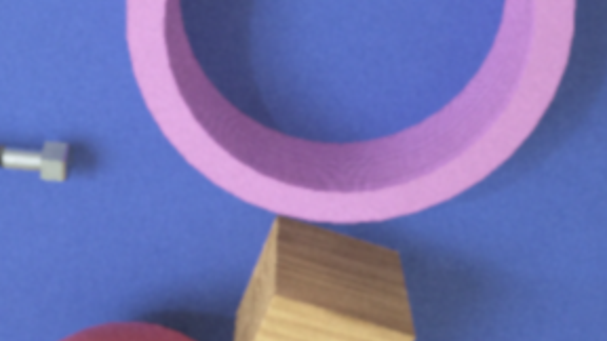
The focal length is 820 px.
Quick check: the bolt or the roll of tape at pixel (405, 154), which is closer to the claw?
The roll of tape
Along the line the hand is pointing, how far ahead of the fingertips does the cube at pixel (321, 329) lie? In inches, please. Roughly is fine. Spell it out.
Three inches
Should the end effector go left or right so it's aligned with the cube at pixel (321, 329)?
Right
